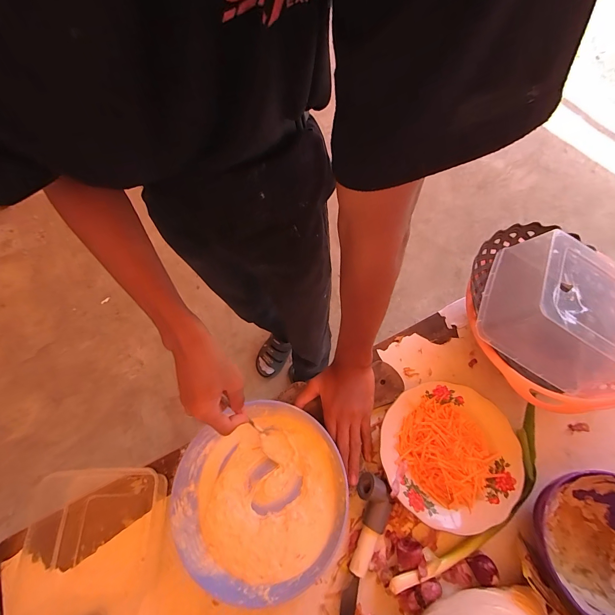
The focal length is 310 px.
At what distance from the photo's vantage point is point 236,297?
726 millimetres

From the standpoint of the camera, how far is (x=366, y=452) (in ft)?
1.465

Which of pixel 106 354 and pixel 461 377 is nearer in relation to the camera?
pixel 461 377

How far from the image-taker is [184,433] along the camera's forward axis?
116.3 centimetres

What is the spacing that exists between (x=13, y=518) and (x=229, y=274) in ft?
4.783

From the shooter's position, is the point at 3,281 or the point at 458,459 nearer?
the point at 458,459

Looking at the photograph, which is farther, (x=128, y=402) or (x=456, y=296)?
(x=128, y=402)

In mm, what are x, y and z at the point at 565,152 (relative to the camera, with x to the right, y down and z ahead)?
(1259, -757, 1529)

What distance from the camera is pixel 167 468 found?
0.461m

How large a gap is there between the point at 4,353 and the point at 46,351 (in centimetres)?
17.5

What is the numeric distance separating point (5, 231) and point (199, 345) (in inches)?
83.47

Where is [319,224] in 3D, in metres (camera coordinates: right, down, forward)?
(0.019, -0.137, 0.512)

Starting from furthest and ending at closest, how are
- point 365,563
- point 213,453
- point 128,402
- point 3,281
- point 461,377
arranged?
point 3,281 → point 128,402 → point 461,377 → point 213,453 → point 365,563

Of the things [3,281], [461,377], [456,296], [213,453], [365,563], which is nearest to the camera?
[365,563]

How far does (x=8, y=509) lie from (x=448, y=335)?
5.744 feet

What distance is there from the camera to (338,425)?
0.439 metres

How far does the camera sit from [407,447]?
17.30 inches

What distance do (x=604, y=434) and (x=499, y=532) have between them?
21.0cm

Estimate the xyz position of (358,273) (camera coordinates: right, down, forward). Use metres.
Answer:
(0.048, -0.032, 0.294)

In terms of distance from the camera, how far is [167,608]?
39.9 centimetres

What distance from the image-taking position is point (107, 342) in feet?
5.199

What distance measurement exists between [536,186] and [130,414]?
7.052 ft

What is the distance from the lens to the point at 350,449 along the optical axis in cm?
43.1
